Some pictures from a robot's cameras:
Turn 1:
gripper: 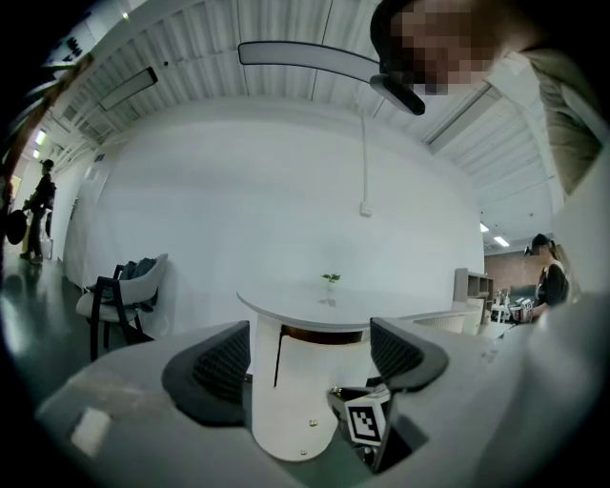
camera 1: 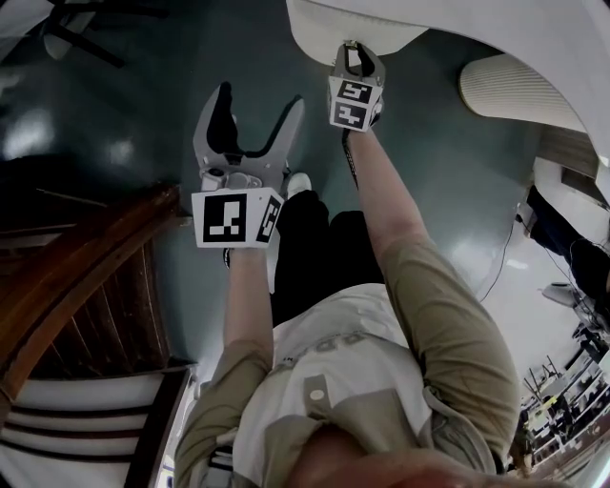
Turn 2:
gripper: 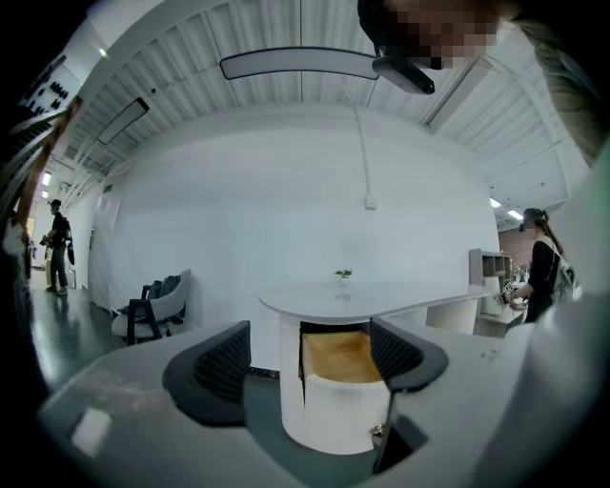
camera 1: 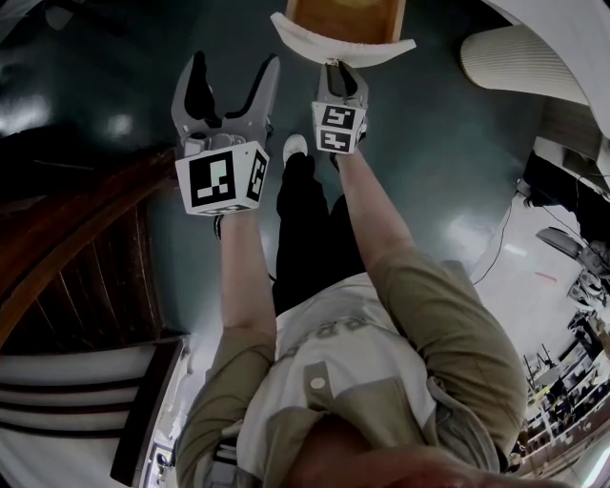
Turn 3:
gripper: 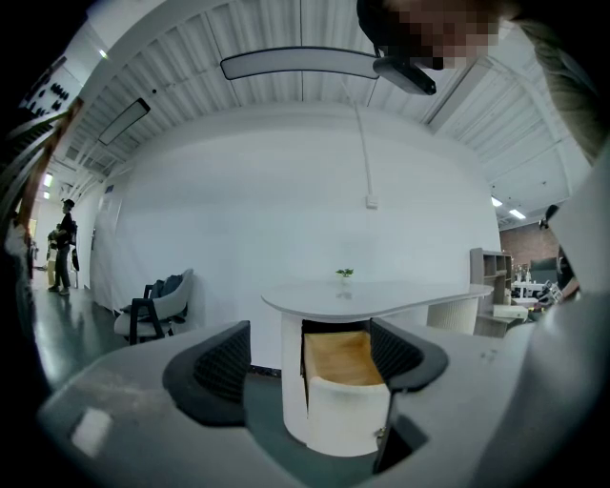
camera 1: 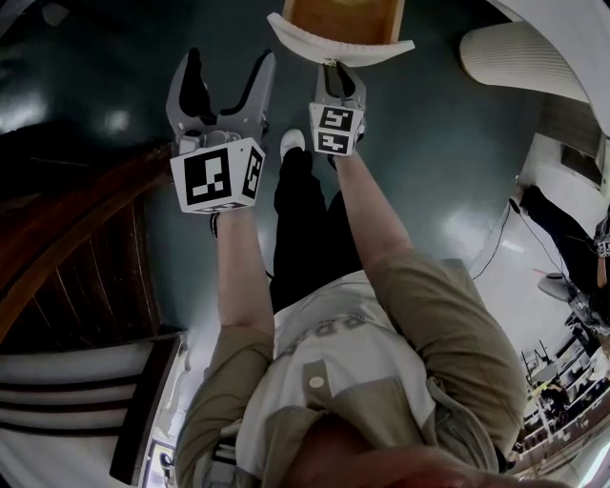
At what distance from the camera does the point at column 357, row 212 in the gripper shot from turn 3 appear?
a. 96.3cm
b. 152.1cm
a
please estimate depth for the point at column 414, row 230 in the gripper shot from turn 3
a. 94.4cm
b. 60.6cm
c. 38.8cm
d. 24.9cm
a
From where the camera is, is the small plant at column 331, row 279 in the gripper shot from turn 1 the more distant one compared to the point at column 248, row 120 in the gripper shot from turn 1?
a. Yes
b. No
b
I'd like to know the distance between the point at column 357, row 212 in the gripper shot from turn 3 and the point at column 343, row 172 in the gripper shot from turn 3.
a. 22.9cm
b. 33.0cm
b
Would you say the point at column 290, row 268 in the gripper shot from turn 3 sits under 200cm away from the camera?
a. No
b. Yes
b
